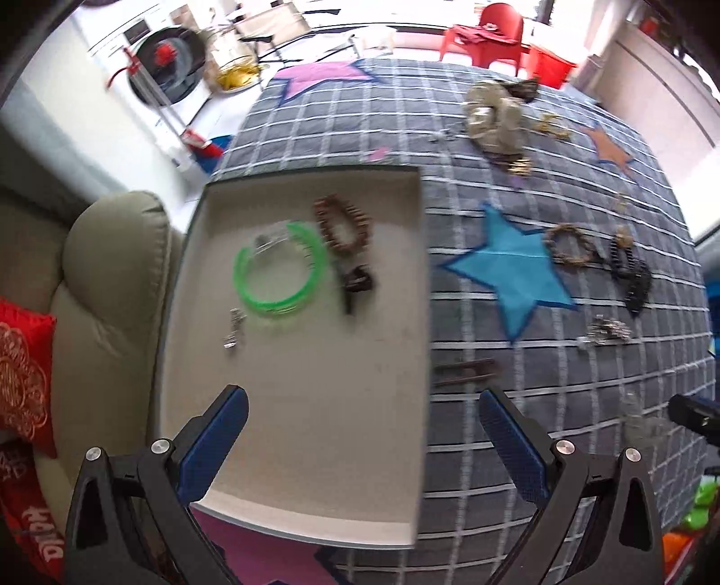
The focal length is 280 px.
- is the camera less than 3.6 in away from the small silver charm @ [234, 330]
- No.
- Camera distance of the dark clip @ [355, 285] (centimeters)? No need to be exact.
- ~20 cm.
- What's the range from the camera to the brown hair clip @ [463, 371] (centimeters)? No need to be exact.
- ~20 cm.
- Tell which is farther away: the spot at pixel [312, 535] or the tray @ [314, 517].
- The tray @ [314, 517].
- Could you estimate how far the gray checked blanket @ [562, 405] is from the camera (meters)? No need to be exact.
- ~0.18 m.
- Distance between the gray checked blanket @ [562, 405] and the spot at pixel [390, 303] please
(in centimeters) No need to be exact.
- ~17 cm.
